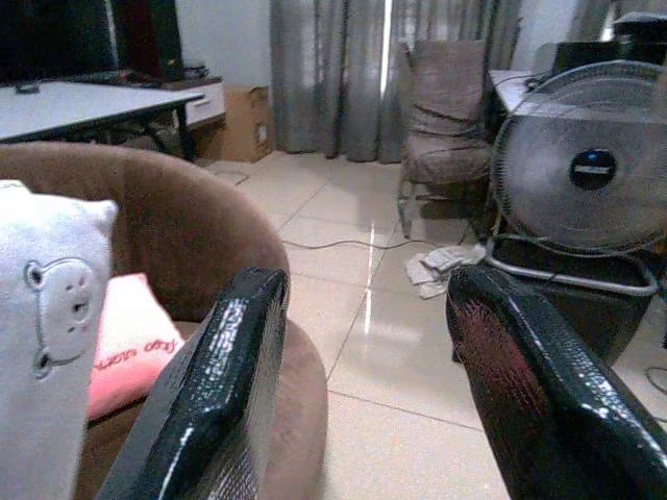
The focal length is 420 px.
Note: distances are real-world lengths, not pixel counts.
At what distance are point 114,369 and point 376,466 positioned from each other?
632mm

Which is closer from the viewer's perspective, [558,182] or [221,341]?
[221,341]

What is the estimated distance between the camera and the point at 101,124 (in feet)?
3.541

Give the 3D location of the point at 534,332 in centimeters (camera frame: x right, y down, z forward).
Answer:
(3.3, 1.4, 6.9)

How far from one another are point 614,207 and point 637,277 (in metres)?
0.204

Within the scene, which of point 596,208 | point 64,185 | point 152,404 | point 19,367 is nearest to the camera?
point 152,404

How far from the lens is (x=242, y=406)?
61 millimetres

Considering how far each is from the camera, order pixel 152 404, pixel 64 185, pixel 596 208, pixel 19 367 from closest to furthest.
pixel 152 404 < pixel 19 367 < pixel 64 185 < pixel 596 208

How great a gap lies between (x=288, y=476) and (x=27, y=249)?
47.5cm

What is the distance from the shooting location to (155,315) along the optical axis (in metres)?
0.726

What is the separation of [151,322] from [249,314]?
2.296 ft

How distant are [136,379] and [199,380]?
25.87 inches

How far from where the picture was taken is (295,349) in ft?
2.652

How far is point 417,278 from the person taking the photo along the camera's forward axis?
160.2 centimetres

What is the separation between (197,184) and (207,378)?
32.48 inches

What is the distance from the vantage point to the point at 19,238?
0.886 feet

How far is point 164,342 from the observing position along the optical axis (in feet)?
2.246

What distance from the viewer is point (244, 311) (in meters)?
0.071

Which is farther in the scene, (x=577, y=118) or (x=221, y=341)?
(x=577, y=118)

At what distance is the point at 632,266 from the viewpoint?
1.089 m

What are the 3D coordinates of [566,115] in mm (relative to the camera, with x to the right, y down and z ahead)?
(546, -306, 989)

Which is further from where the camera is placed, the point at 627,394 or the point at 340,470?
the point at 340,470

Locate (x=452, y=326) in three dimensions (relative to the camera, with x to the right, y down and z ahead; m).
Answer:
(0.027, 0.018, 0.095)
